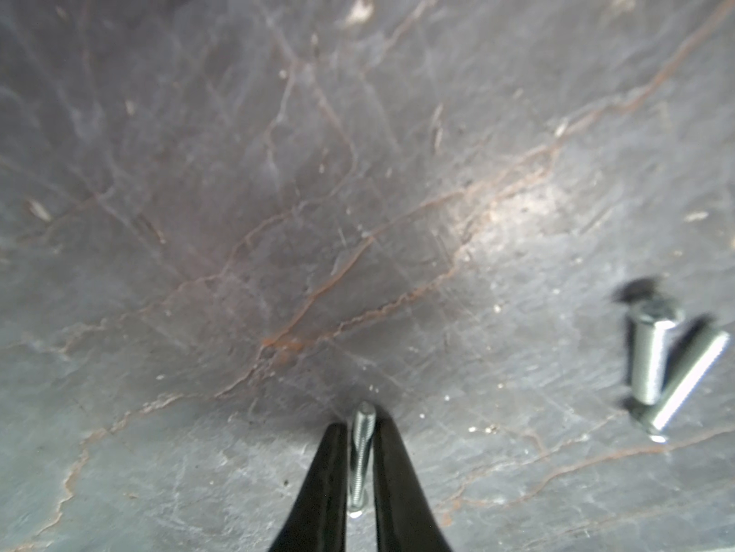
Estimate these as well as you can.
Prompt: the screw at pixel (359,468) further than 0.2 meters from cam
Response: No

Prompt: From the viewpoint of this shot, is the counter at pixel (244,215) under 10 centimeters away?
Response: Yes

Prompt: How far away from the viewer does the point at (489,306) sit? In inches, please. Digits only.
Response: 2.8

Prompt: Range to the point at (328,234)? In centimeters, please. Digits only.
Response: 6.2

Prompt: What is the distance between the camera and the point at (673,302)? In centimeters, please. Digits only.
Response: 6.9

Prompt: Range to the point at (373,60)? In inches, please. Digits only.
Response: 1.9

